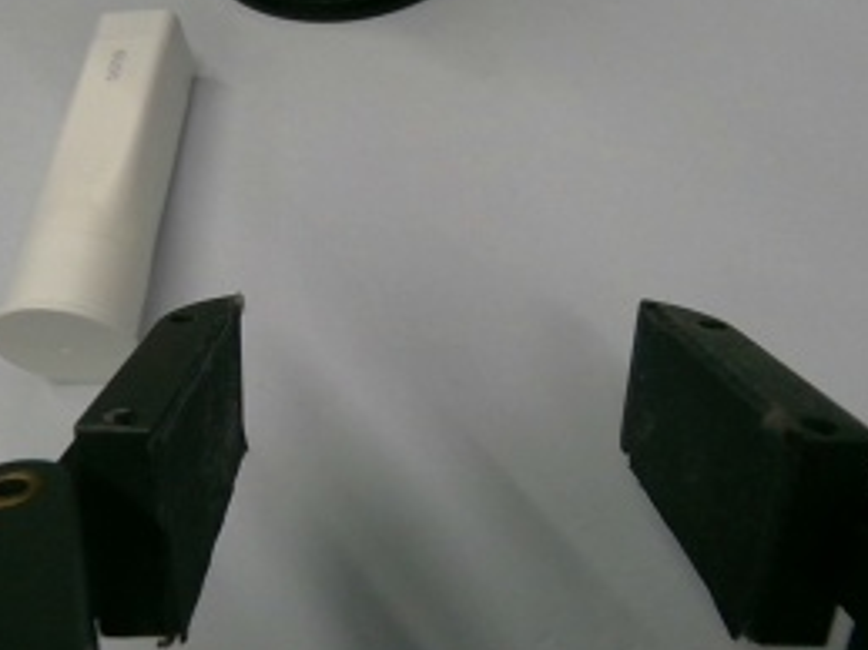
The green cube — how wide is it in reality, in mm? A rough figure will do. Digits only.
Can't see any green cube.
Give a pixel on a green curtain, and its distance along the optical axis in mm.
Can't see any green curtain.
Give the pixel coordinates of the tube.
(102, 192)
